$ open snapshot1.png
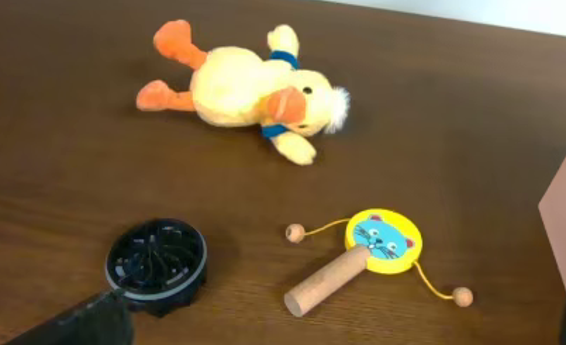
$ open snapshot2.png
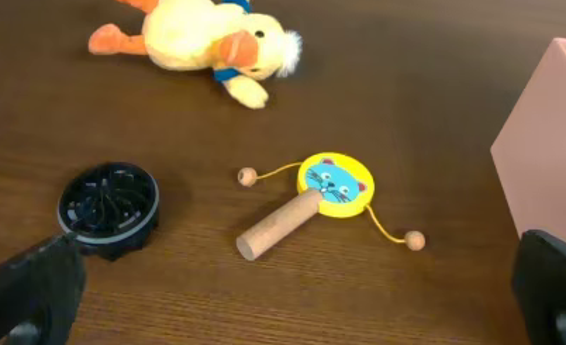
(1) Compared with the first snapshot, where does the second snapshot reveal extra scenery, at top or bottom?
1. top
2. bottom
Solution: 2
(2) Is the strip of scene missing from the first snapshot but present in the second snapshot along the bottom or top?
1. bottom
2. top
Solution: 1
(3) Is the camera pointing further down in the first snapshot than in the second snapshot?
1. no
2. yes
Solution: 1
